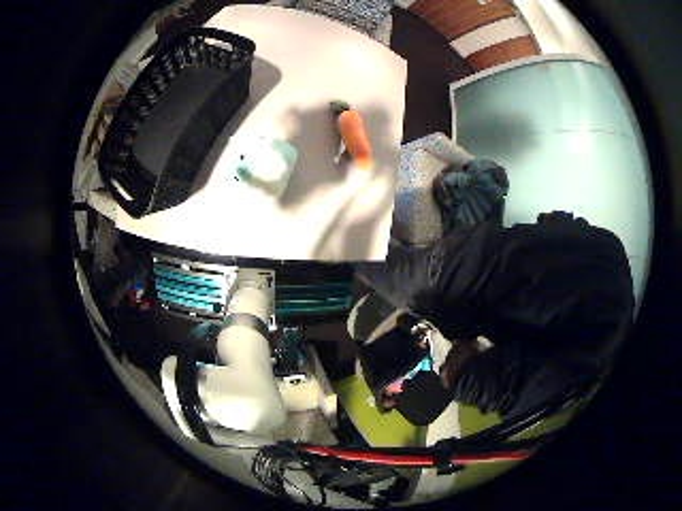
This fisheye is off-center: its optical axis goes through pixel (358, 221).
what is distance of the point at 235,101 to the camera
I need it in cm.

Around 21.9 centimeters.

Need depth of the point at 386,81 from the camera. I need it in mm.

Around 438 millimeters.

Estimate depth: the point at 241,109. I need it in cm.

Around 25.8 centimeters.

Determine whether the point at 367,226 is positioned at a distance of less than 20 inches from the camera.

Yes.

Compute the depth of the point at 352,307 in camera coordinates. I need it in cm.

Around 128.5 centimeters.

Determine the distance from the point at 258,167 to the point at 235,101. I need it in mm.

Around 177 millimeters.

